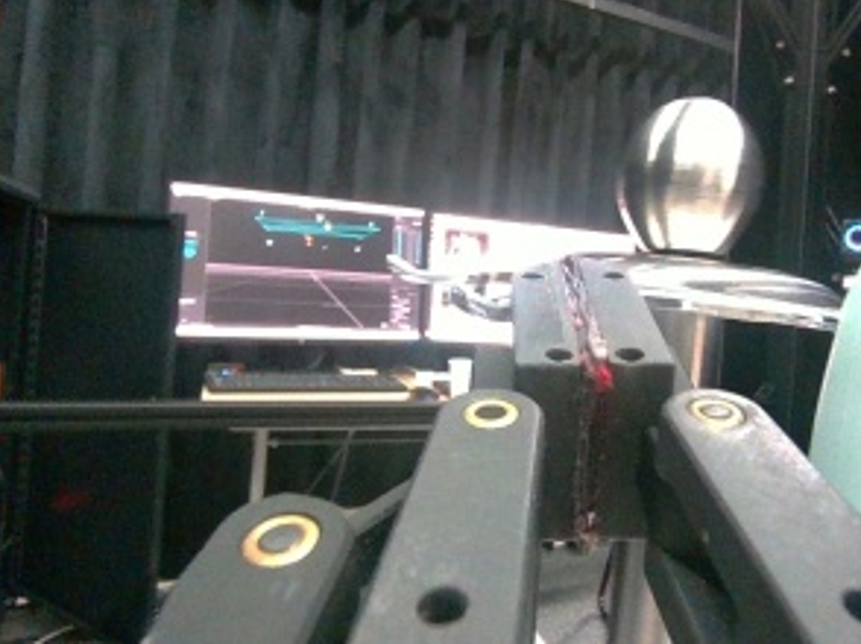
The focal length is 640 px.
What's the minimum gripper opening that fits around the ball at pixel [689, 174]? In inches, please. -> Best guess: 1.2in.
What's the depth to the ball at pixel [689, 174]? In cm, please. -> The camera is 13.7cm from the ball at pixel [689, 174].
